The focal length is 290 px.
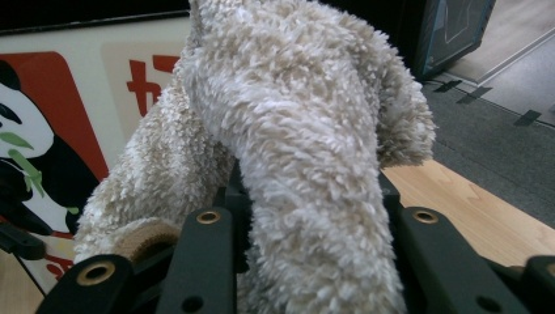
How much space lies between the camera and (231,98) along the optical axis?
0.08m

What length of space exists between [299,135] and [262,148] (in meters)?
0.01

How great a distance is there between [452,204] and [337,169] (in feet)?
1.16

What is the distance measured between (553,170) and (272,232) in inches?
57.80

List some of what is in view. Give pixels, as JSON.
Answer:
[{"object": "tan hem", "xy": [140, 238]}]

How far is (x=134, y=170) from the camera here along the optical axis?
0.11m

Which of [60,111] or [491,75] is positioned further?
[491,75]

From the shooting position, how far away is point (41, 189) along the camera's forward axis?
21.0 centimetres

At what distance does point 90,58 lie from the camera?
5.81 inches

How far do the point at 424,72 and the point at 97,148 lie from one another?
163.9 centimetres

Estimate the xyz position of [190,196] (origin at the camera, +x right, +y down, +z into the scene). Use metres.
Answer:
(-0.033, 0.016, 0.110)

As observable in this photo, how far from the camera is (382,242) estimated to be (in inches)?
2.62

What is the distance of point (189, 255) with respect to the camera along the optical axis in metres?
0.06

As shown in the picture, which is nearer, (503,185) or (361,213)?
(361,213)

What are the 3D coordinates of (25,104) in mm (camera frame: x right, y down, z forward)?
(-155, -32, 174)

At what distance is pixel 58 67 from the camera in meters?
0.15

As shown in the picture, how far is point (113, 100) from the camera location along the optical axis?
0.16 metres
